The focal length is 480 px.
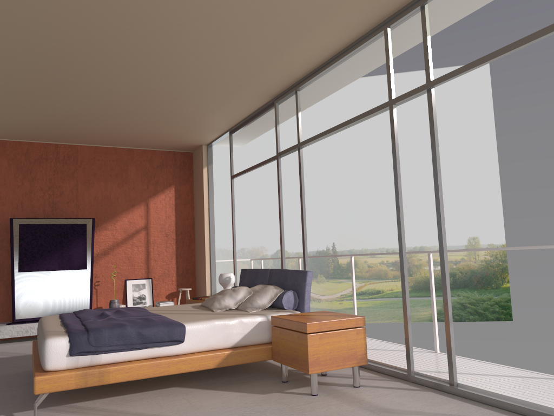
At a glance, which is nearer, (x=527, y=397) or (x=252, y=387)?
(x=527, y=397)

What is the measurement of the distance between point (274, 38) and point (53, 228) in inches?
195

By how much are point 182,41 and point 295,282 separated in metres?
2.59

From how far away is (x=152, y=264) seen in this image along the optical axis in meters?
8.54

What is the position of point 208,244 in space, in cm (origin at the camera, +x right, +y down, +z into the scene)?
(-122, 64, 845)

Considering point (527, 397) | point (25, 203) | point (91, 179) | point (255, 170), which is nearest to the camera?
point (527, 397)

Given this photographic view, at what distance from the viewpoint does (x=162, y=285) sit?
8.58 meters

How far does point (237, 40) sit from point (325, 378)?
323 cm

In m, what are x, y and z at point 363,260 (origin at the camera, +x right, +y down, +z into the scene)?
(4.39, 2.66, 24.40)

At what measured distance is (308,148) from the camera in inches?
1006

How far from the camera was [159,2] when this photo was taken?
152 inches

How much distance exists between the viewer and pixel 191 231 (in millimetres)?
8936

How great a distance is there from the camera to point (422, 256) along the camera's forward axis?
78.1 ft

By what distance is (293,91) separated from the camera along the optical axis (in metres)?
5.85

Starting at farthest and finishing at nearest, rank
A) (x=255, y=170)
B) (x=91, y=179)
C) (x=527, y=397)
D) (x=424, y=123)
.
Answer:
1. (x=255, y=170)
2. (x=424, y=123)
3. (x=91, y=179)
4. (x=527, y=397)

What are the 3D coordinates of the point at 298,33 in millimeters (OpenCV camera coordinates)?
(201, -1635, 4510)

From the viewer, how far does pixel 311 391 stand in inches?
147

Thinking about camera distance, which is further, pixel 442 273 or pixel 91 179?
pixel 91 179

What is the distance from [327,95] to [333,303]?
1945cm

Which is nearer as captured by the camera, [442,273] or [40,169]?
[442,273]

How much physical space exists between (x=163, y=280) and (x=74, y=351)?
199 inches

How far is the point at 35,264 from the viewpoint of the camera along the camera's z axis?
731cm

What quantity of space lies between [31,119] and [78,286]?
2.62m
